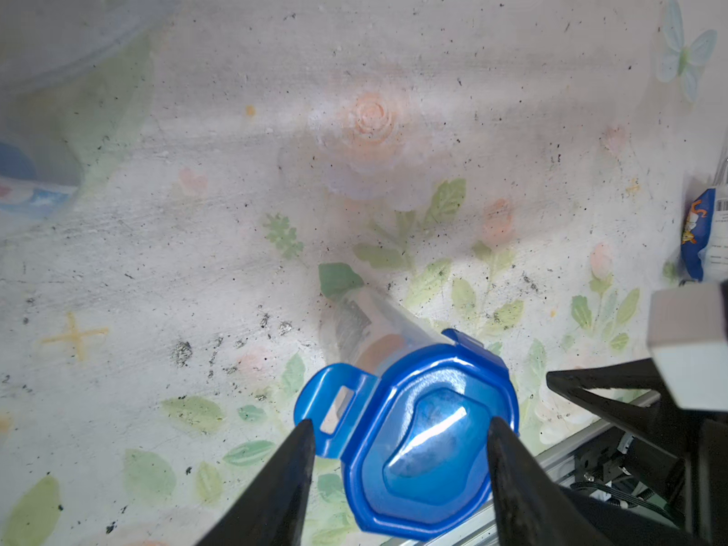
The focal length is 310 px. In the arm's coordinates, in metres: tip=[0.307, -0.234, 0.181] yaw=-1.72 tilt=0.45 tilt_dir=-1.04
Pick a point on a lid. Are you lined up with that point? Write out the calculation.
Lid: at (406, 438)
Going straight down, the gripper lands at: (375, 378)
Offset right in the image ≈ 0.012 m
Offset up in the image ≈ -0.026 m
Image right, in the arm's axes = (cos(yaw), sin(yaw)) = (cos(-1.72), sin(-1.72)) = (-0.149, -0.989)
Image up, in the arm's axes = (-sin(yaw), cos(yaw)) = (0.989, -0.149)
Move = offset right · image right + offset up · image up = 0.012 · (-0.149, -0.989) + (-0.026) · (0.989, -0.149) = (-0.028, -0.008) m
Target = tip + move = (0.307, -0.234) + (-0.028, -0.008) = (0.279, -0.242) m
Distance to move = √((-0.028)² + (-0.008)²) = 0.029 m
Lined up (within 0.02 m)? 0.029 ≥ 0.02, so no
